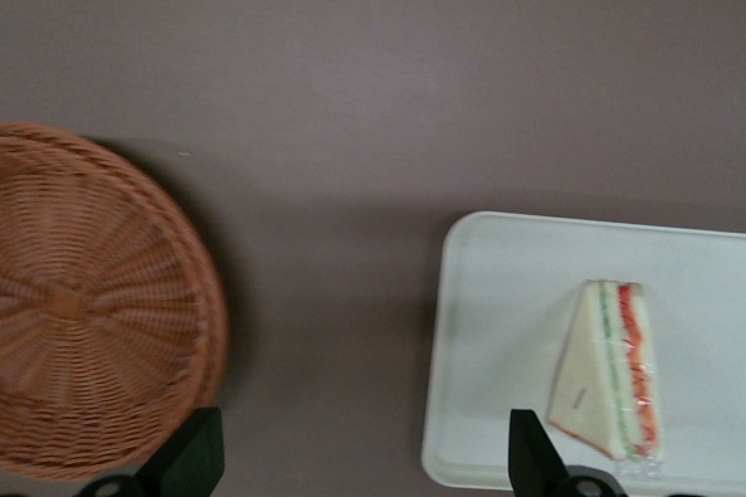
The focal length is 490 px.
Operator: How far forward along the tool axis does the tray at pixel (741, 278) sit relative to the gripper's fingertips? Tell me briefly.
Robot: Estimated 263 millimeters.
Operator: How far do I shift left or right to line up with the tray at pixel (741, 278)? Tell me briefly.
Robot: That's 308 millimeters to the right.
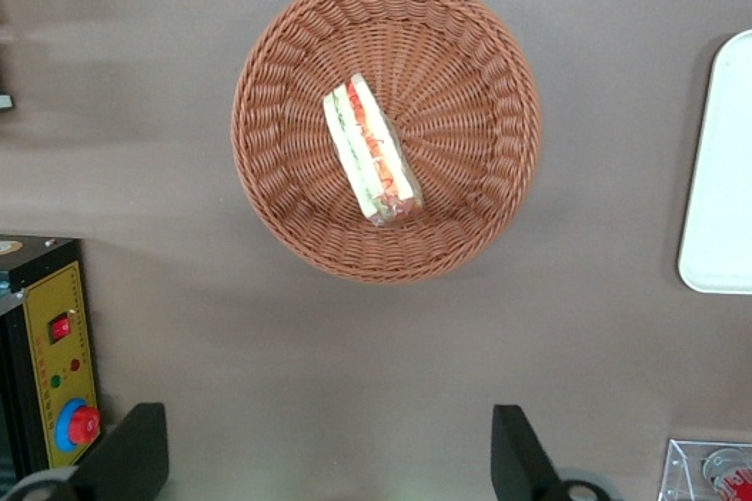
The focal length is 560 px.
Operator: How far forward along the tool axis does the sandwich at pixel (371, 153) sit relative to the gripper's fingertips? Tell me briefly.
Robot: Estimated 337 millimeters.
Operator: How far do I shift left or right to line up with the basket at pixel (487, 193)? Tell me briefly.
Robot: That's 128 millimeters to the right.
